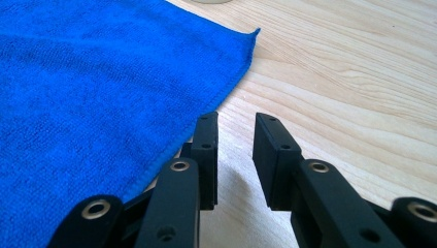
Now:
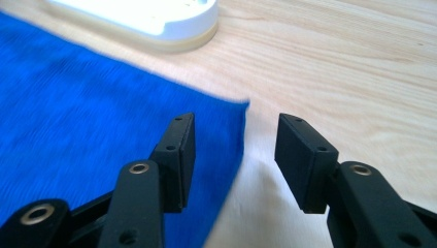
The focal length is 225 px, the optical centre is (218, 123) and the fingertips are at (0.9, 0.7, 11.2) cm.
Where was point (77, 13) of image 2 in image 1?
out of view
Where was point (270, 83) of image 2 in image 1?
[275, 32]
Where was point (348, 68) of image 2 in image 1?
[336, 32]
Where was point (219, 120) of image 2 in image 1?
[235, 45]
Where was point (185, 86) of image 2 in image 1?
[211, 21]
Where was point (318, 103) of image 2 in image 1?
[309, 48]
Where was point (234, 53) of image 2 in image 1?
[251, 10]
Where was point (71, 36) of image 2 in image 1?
out of view
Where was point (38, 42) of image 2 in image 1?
out of view
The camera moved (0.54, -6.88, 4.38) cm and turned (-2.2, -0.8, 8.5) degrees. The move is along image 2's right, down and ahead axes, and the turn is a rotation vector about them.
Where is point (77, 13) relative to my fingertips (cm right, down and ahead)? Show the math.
In image 1: out of view, so can't triangulate
Estimated depth ~ 18.1 cm
Right of the camera = (x - centre x) * depth / focal length = (77 - 218) * 18.1 / 225 = -11.3 cm
Down from the camera = (y - centre y) * depth / focal length = (13 - 123) * 18.1 / 225 = -8.8 cm
From the fingertips = (right, down, depth) - fingertips = (-11.3, -8.8, 18.1) - (0.9, 0.7, 11.2) = (-12.2, -9.5, 6.9) cm
If I closed now, would that point be between the fingertips? no
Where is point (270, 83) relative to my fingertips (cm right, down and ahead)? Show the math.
In image 1: (275, 32)
Lens distortion: small
With the camera's turn undone = (275, 32) rotated by (2.2, 0.8, -8.5) degrees = (264, 14)
Shift in y = 14 - 83 = -69 px
Pixels from centre = 14 - 123 = -109 px
Depth = (focal length * move down - pixels from centre * move ahead) / shift = (225 * (-6.88) - (-109) * 4.38) / (-69) = (-1548 - (-477.42)) / (-69) = -1070.58 / (-69) = 15.5 cm
Right of the camera = (x - centre x) * depth / focal length = (270 - 218) * 15.5 / 225 = 3.6 cm
Down from the camera = (y - centre y) * depth / focal length = (83 - 123) * 15.5 / 225 = -2.8 cm
From the fingertips = (right, down, depth) - fingertips = (3.6, -2.8, 15.5) - (0.9, 0.7, 11.2) = (2.7, -3.5, 4.3) cm
If I closed now, would that point be between the fingertips? no
